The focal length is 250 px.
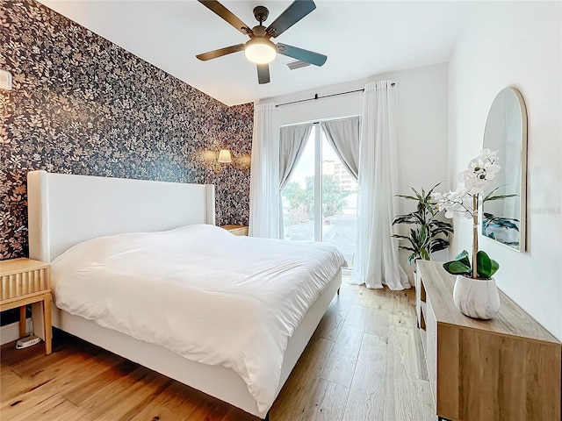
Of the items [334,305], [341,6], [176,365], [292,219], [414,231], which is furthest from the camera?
[292,219]

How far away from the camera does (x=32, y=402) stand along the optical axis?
4.63 feet

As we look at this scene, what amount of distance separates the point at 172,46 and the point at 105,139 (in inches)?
49.3

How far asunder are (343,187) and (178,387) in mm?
3123

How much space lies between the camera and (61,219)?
2.15 m

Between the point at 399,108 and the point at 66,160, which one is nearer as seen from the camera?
the point at 66,160

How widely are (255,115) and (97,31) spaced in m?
2.18

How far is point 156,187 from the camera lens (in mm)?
2977

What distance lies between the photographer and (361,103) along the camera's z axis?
3.45m

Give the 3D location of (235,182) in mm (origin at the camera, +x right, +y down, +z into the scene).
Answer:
(-815, -499, 4438)

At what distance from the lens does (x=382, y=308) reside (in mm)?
2609

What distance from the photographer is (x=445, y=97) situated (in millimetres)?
3084

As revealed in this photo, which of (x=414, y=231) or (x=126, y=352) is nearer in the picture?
(x=126, y=352)

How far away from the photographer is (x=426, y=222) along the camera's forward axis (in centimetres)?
310

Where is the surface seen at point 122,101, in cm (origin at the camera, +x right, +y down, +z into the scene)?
(-177, -122, 274)

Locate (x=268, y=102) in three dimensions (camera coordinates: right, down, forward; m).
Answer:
(-0.21, -1.82, 4.14)

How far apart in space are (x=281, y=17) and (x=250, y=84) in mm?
1905

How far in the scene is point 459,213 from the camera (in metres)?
1.31

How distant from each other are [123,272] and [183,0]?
225 centimetres

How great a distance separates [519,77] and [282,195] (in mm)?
3162

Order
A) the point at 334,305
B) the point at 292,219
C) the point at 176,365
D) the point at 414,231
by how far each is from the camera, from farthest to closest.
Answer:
the point at 292,219, the point at 414,231, the point at 334,305, the point at 176,365

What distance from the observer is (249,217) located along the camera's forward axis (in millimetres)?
4188

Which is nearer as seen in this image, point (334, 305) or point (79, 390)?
point (79, 390)
